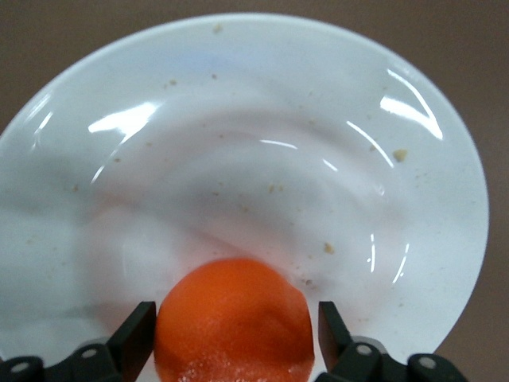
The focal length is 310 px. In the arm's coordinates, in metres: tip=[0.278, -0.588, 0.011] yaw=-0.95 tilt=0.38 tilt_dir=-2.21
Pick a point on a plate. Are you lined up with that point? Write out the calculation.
Plate: pixel (276, 139)
Going straight down, the gripper lands at: (236, 303)
Gap right in the image ≈ 0.023 m
Gap up in the image ≈ 0.088 m
Image right, in the arm's axes = (cos(yaw), sin(yaw)) = (cos(-0.95), sin(-0.95)) = (0.582, -0.813)
Image up, in the arm's axes = (-sin(yaw), cos(yaw)) = (0.813, 0.582)
Move = gap right · image right + gap up · image up = 0.023 · (0.582, -0.813) + 0.088 · (0.813, 0.582) = (0.085, 0.033) m
Target = tip + move = (0.278, -0.588) + (0.085, 0.033) = (0.363, -0.555) m
Length of the move = √(0.085² + 0.033²) = 0.091 m
Lined up (within 0.02 m)? 0.091 ≥ 0.02, so no
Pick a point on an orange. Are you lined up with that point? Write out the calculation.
Orange: pixel (234, 324)
Going straight down, the gripper lands at: (236, 303)
Gap right in the image ≈ -0.003 m
Gap up in the image ≈ 0.030 m, ignoring height (the point only appears below the landing spot because of the viewpoint)
Image right, in the arm's axes = (cos(yaw), sin(yaw)) = (cos(-0.95), sin(-0.95)) = (0.582, -0.813)
Image up, in the arm's axes = (-sin(yaw), cos(yaw)) = (0.813, 0.582)
Move = gap right · image right + gap up · image up = -0.003 · (0.582, -0.813) + 0.030 · (0.813, 0.582) = (0.023, 0.020) m
Target = tip + move = (0.278, -0.588) + (0.023, 0.020) = (0.301, -0.568) m
Length of the move = √(0.023² + 0.020²) = 0.030 m
Lined up (within 0.02 m)? 0.030 ≥ 0.02, so no
